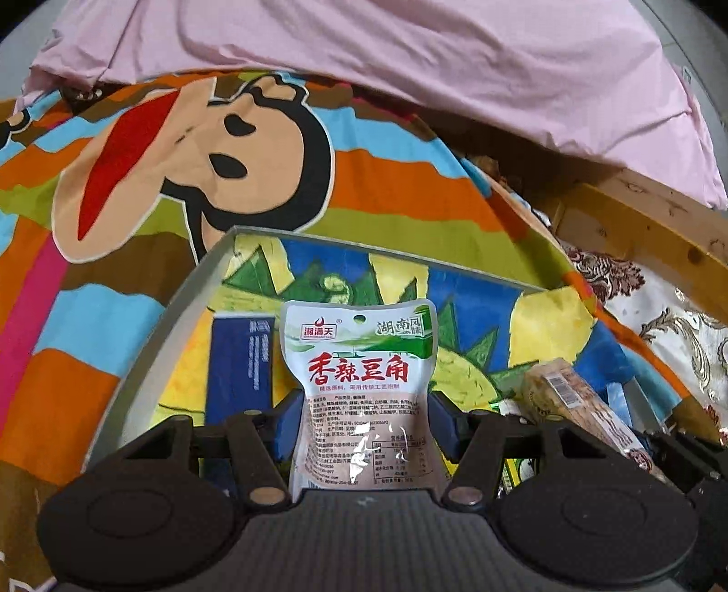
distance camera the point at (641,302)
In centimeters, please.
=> approx. 32.0 cm
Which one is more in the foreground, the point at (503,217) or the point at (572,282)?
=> the point at (572,282)
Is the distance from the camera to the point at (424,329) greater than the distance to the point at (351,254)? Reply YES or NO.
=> NO
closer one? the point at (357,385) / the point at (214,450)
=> the point at (214,450)
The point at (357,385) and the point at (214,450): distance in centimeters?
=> approx. 8.6 cm
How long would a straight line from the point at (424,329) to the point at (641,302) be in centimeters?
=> approx. 34.2 cm
